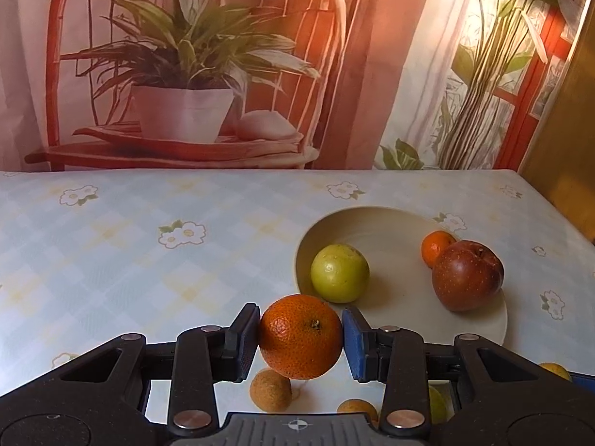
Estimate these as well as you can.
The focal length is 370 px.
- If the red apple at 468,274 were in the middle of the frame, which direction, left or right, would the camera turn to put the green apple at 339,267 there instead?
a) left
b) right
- a) left
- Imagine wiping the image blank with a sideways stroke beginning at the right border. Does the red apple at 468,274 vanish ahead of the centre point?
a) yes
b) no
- a) yes
